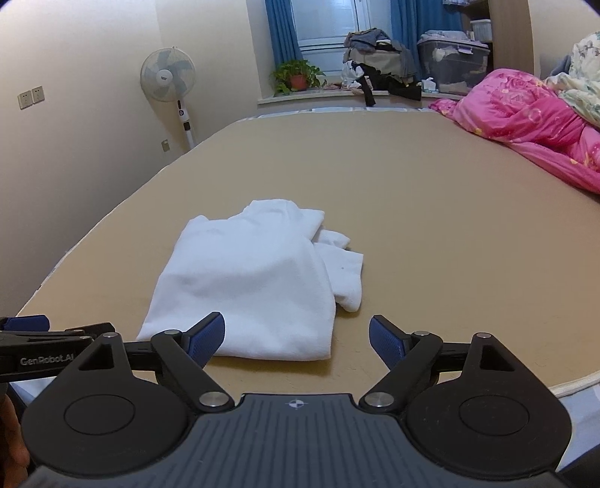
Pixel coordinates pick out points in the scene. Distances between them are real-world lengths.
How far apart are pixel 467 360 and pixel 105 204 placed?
2.05m

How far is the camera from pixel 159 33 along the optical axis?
5.333 ft

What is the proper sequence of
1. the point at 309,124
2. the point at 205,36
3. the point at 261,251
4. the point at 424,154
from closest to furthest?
the point at 261,251, the point at 424,154, the point at 309,124, the point at 205,36

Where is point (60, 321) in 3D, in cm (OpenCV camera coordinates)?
(-44.0, 12.8, 37.2)

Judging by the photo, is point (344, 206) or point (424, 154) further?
point (424, 154)

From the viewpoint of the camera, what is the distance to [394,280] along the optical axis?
369 mm

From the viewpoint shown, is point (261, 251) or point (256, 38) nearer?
point (261, 251)

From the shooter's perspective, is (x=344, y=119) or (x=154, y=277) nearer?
(x=154, y=277)

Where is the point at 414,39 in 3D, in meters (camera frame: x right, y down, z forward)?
(1.051, -1.926, 1.845)

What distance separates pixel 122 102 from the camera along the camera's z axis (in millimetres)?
1522

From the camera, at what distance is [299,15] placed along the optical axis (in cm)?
202.1

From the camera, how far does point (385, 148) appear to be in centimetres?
82.2

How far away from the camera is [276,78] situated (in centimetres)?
215.6

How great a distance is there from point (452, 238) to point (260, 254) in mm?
319

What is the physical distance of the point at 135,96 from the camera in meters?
1.62

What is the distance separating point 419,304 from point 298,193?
0.39 metres

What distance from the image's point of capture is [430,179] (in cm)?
61.3

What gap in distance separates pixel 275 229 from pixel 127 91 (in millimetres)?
2023

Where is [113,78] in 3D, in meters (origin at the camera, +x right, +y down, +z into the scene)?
(-1.298, -1.221, 1.381)

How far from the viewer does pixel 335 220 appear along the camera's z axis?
0.51 meters

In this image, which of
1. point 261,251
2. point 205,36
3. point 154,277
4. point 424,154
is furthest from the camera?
point 205,36

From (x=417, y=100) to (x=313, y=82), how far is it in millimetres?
947

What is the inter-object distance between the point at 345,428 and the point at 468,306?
0.34m
